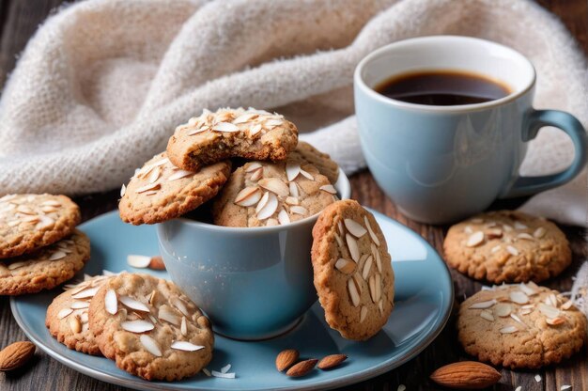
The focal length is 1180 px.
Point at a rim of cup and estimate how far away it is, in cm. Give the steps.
Pixel: (438, 42)
Endpoints: (353, 74), (535, 74)
Apparent size = 535 − 353 = 182 px
Real size ≈ 8.8 cm
Distance = focal length × real size / apparent size = 1180 × 8.8 / 182 = 57.1 cm
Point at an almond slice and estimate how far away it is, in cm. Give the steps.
Pixel: (186, 346)
Endpoints: (171, 345), (203, 348)
Apparent size = √((203 − 171)² + (348 − 345)²) = 32 px
Real size ≈ 1.2 cm
Distance = focal length × real size / apparent size = 1180 × 1.2 / 32 = 44.2 cm
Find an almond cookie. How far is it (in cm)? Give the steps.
Pixel: (352, 271)
Endpoints: (341, 201), (363, 338)
Apparent size = √((363 − 341)² + (338 − 201)²) = 139 px
Real size ≈ 5.3 cm
Distance = focal length × real size / apparent size = 1180 × 5.3 / 139 = 45.0 cm
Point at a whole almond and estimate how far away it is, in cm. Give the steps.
Pixel: (466, 375)
Endpoints: (431, 375), (501, 375)
Apparent size = 501 − 431 = 70 px
Real size ≈ 2.7 cm
Distance = focal length × real size / apparent size = 1180 × 2.7 / 70 = 45.5 cm
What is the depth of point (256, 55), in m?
0.673
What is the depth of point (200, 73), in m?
0.649
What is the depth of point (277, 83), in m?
0.632
